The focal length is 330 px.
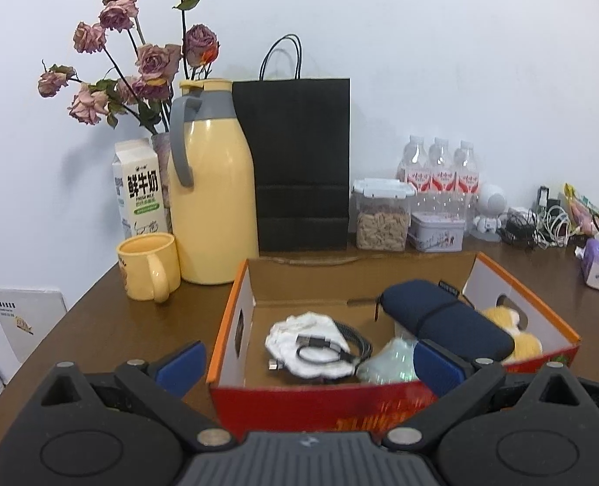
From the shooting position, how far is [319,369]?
25.3cm

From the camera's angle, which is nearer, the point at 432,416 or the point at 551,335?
the point at 432,416

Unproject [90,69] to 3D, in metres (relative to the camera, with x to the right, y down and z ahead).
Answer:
(-0.511, -0.432, 0.590)

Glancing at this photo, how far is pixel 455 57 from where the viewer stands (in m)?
0.60

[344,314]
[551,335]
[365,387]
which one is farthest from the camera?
[344,314]

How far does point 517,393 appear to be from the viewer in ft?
0.24

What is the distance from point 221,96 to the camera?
0.44 metres

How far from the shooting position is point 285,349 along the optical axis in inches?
10.92

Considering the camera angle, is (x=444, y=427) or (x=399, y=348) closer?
(x=444, y=427)

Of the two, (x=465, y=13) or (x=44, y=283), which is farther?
(x=44, y=283)

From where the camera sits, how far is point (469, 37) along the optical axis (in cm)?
57.9

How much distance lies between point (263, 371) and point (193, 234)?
9.68 inches

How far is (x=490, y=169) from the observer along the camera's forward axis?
69.4cm

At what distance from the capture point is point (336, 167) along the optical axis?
1.905ft

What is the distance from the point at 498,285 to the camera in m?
0.36

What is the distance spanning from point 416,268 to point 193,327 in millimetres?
303

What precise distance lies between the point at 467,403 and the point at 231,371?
0.717 feet

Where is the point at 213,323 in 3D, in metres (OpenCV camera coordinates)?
(-0.110, 0.101, 0.394)

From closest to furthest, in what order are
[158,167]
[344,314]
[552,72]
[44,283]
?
[344,314] < [158,167] < [552,72] < [44,283]

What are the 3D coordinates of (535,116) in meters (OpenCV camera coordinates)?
(0.608, -0.344, 0.638)

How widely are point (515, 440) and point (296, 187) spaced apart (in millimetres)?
570

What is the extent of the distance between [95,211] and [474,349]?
2.727 ft

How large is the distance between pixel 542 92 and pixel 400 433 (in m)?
0.94
